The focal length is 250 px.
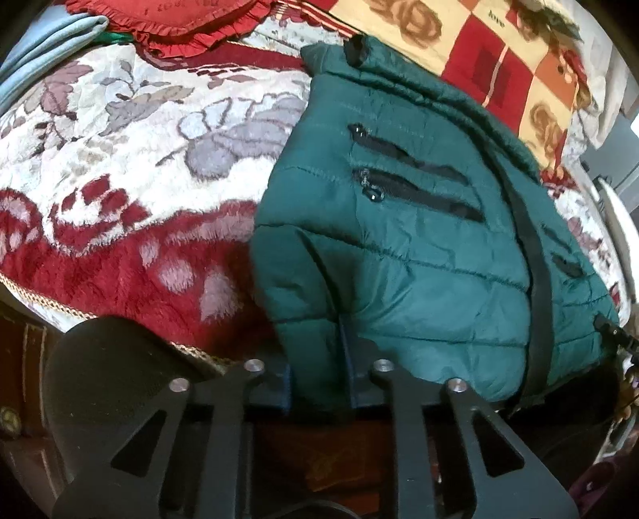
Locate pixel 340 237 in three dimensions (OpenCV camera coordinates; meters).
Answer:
(0.012, -0.012, 0.125)

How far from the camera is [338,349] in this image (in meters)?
0.10

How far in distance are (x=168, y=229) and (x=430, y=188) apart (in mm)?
183

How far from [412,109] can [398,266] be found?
216 millimetres

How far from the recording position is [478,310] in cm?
12.7

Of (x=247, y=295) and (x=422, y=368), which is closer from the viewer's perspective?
(x=422, y=368)

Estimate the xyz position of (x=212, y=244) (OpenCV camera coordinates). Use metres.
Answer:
(-0.062, -0.010, 0.138)

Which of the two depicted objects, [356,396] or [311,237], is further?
[311,237]

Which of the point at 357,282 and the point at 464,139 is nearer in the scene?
the point at 357,282

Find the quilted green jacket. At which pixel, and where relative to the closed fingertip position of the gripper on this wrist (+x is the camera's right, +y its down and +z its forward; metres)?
(419, 256), offset (0.060, -0.038, 0.003)

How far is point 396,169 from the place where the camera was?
16.2 cm

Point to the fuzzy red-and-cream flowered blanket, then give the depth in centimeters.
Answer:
(132, 192), 14.1 centimeters

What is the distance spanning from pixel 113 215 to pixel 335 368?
0.575 ft

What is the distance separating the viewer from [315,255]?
4.53 inches

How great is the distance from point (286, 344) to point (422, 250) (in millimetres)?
93

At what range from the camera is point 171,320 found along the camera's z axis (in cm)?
12.6

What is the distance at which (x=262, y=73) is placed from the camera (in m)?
0.28

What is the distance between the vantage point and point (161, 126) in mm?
175

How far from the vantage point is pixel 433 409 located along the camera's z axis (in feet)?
0.20
